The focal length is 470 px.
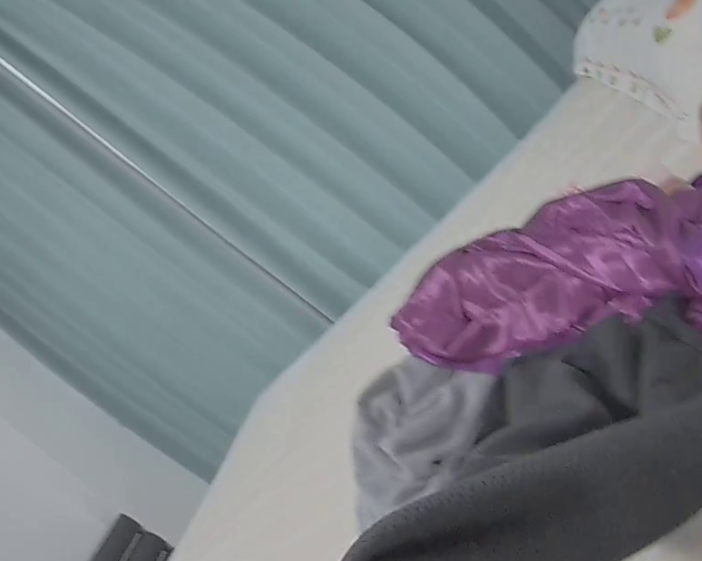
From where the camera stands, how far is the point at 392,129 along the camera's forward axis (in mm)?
1525

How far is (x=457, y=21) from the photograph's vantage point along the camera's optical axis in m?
1.327

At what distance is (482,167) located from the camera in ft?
4.972

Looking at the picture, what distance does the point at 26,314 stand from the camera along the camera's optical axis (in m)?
2.375

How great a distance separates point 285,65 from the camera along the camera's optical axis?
1.493m

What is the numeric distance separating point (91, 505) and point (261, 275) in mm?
1850

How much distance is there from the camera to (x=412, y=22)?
135.4cm

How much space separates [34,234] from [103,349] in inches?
28.19

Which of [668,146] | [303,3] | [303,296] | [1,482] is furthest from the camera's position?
[1,482]

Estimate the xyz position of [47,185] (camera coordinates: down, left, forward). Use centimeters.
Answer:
(-46.9, 137.3, 190.9)

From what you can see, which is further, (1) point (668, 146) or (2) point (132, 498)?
(2) point (132, 498)

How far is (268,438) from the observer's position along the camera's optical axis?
1.215 m

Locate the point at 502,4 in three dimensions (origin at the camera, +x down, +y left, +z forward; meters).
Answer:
(-0.821, -0.445, 1.276)

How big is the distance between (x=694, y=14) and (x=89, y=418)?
3115mm

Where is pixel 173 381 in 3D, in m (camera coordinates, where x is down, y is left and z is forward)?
(0.519, 0.938, 2.342)

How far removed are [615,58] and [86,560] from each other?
10.577 ft

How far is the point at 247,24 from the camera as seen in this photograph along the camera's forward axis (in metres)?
1.445

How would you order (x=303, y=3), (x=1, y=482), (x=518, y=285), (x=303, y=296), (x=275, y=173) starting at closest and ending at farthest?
1. (x=518, y=285)
2. (x=303, y=3)
3. (x=275, y=173)
4. (x=303, y=296)
5. (x=1, y=482)

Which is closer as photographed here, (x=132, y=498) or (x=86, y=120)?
(x=86, y=120)

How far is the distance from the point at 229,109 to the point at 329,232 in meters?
0.569

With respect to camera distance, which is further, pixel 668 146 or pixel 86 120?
pixel 86 120

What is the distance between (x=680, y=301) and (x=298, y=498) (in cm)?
63.5

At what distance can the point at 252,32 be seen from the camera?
145.5 cm
